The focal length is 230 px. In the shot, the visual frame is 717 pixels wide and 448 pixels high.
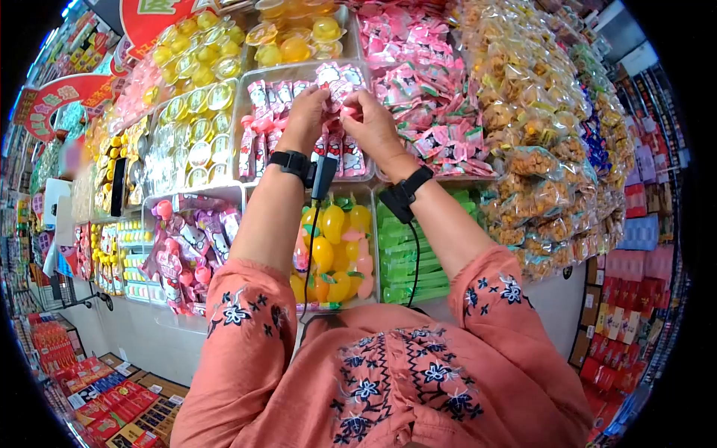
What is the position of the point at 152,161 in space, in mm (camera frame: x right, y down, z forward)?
(-512, -160, 434)

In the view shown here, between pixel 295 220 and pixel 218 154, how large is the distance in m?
0.305

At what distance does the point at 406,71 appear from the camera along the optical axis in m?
0.437

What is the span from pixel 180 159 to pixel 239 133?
168mm

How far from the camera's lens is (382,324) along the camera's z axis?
0.387 meters

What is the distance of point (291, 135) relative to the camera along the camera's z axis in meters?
0.330

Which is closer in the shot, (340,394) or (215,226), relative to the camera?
(340,394)

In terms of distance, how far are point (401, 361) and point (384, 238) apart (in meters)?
0.348

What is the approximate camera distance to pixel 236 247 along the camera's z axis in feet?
0.895

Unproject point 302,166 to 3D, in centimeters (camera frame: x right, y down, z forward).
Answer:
(-6.3, -8.2, 33.0)

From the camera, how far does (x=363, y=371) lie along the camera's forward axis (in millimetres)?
217

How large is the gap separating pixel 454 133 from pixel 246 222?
17.80 inches

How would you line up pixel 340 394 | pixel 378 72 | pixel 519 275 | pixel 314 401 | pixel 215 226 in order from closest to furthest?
pixel 314 401 → pixel 340 394 → pixel 519 275 → pixel 215 226 → pixel 378 72

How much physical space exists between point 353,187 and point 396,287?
0.854ft

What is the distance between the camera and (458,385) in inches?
6.17

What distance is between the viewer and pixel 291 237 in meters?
0.320

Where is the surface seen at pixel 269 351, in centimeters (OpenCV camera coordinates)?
(-7.8, 13.3, 20.0)

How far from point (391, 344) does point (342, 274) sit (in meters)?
0.293

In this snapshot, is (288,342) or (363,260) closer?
(288,342)

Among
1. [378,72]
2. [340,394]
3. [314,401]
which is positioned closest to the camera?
[314,401]

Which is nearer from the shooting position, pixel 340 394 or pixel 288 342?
pixel 340 394

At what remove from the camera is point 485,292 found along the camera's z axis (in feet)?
0.776

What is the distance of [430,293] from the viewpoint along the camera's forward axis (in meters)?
0.550
